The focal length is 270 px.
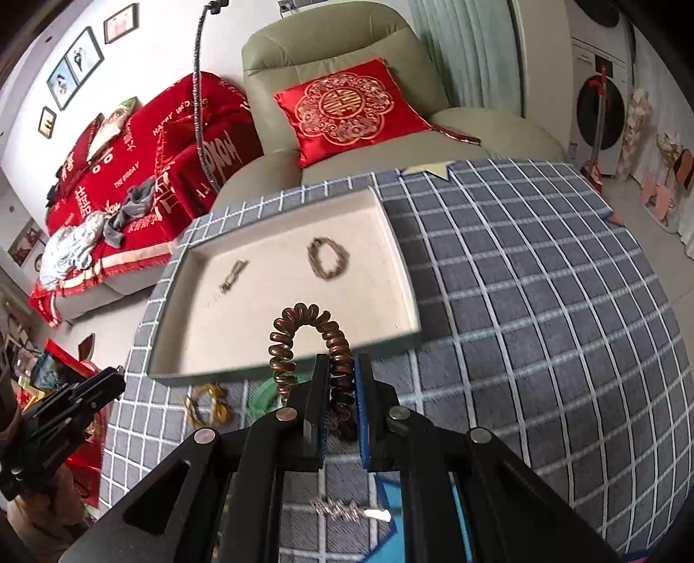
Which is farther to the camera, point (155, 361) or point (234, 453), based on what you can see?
point (155, 361)

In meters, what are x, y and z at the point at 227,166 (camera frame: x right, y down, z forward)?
(-0.474, -0.543, 0.957)

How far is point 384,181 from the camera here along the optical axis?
14.83 inches

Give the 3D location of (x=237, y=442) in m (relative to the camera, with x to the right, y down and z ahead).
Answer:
(-0.030, 0.043, 0.065)

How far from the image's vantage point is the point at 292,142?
88.3cm

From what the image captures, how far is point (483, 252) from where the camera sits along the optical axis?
0.829 ft

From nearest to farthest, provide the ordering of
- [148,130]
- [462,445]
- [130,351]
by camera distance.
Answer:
[462,445] < [130,351] < [148,130]

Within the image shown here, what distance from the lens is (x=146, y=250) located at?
92.0cm

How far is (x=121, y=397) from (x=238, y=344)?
235 mm

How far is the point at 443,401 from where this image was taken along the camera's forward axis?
0.601 ft

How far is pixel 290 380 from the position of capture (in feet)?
0.390

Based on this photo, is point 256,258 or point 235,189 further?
point 235,189

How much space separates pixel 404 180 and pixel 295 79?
0.811 m

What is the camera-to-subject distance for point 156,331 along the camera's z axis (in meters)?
0.270

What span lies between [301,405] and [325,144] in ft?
2.560

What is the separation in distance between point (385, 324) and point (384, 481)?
0.135m

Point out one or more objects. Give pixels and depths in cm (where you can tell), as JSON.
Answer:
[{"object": "yellow cord bracelet", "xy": [208, 405]}, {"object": "braided bracelet", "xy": [328, 258]}, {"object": "small silver clip", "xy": [342, 512], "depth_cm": 15.0}, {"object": "brown spiral hair tie", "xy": [310, 346]}, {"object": "checked tablecloth", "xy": [541, 303], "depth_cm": 20.0}, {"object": "small metal clip", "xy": [233, 276], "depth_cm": 33.3}]

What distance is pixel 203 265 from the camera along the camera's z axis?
374 mm
